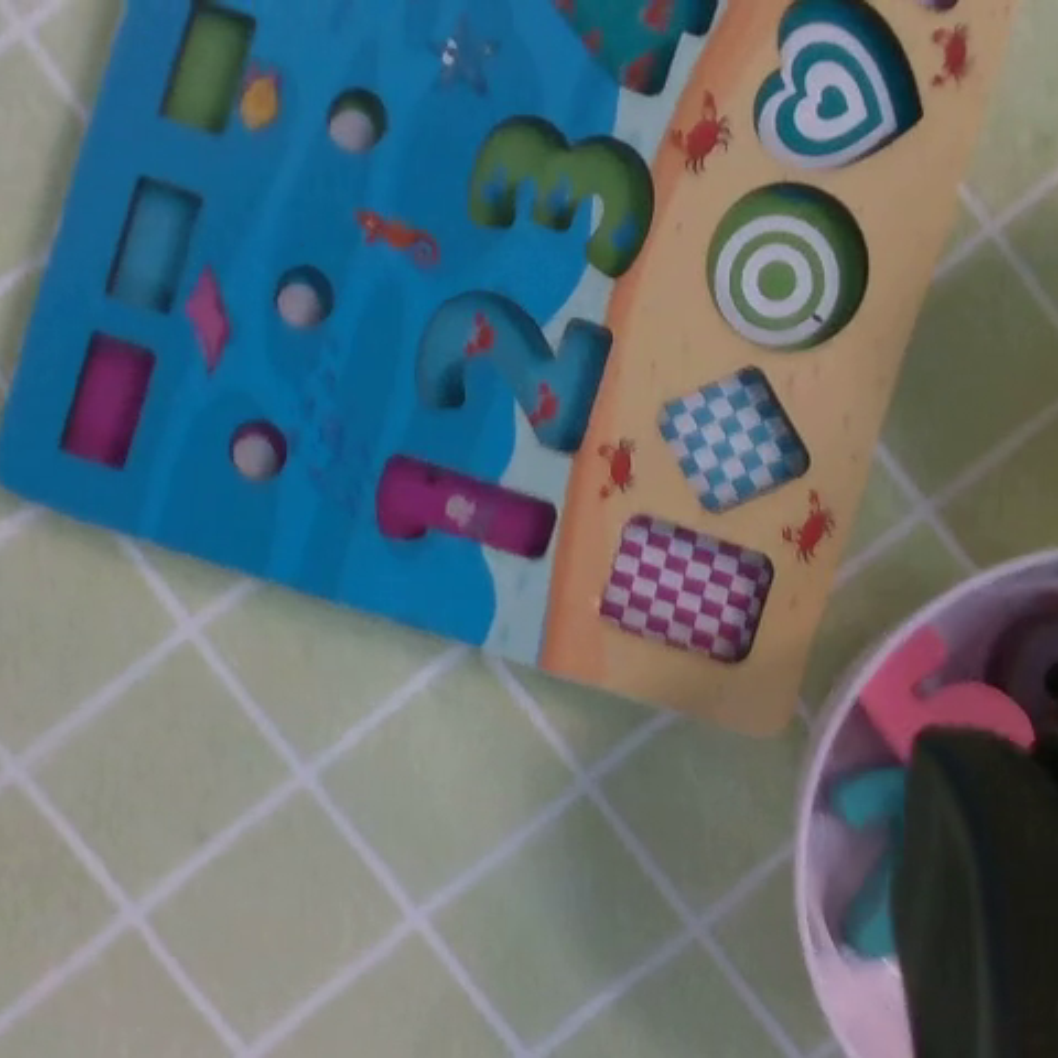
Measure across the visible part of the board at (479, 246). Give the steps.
Actual size: about 18.7 cm
Edges: (89, 129), (895, 371)
Size in pixels = sqrt((895 - 89)^2 + (371 - 129)^2) = 842 px
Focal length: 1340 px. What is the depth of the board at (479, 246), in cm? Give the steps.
Depth = focal length * actual size / size in pixels = 1340 * 18.7 / 842 = 29.8 cm
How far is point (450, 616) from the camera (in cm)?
30.2
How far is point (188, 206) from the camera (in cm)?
30.0
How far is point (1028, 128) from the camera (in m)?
0.303
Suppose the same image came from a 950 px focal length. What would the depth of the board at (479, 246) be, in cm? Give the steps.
Depth = focal length * actual size / size in pixels = 950 * 18.7 / 842 = 21.1 cm
